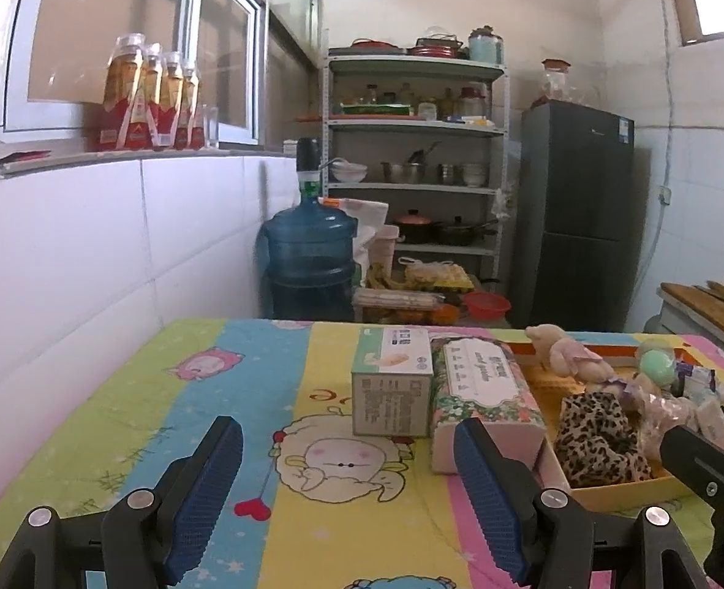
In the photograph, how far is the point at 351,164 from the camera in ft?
6.71

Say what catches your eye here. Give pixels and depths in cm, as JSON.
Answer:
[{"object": "box", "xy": [392, 385], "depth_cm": 29.2}]

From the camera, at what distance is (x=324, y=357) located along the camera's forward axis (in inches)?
17.45

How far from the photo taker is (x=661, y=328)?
3.496 ft

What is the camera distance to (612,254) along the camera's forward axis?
1.82 metres

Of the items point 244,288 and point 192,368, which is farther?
point 244,288

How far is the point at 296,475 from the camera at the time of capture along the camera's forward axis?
26.4 cm

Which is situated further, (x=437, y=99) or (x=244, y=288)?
(x=437, y=99)

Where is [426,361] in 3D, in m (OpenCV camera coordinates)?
(0.052, 0.054, 0.300)

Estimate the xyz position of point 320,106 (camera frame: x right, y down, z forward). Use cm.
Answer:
(-25.0, -118.2, 215.5)

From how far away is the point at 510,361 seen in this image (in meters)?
0.32

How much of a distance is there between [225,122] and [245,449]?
101.1 centimetres

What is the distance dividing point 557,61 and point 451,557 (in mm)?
2517

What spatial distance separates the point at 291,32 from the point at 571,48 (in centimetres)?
187.7

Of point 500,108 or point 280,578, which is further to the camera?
point 500,108

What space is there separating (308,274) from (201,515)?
39.97 inches

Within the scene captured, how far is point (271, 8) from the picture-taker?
3.621 ft

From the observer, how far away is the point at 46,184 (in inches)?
11.27
